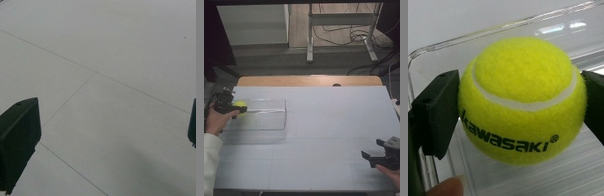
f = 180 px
The z-distance from the camera to the yellow tennis ball @ 520,100 is 8.0 cm.
The camera's distance to the point at 423,118 comes out to 7.6 cm.
Relative to the camera, the point at 592,79 sits at a depth of 9.5 cm.
